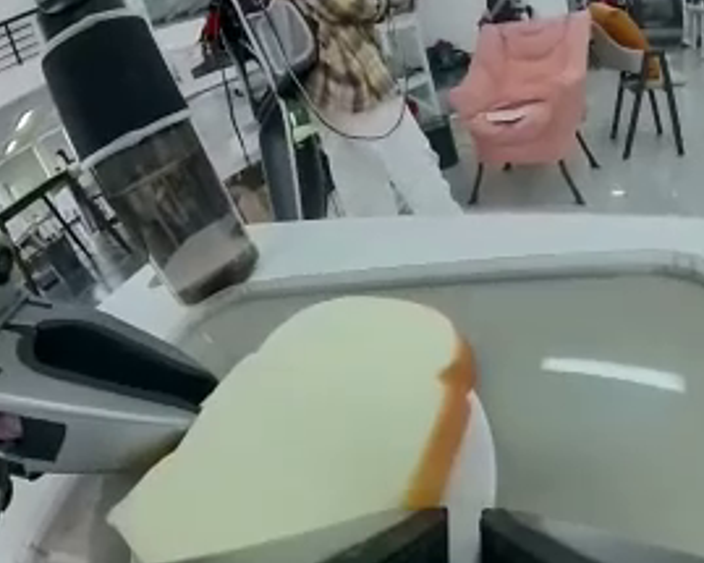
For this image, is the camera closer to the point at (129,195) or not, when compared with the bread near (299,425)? no
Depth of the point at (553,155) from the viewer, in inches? 66.6 inches
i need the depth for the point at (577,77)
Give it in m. 1.518 metres
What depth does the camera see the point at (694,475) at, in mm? 87 millimetres
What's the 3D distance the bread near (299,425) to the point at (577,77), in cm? 198.1 centimetres
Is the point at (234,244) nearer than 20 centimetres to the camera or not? no
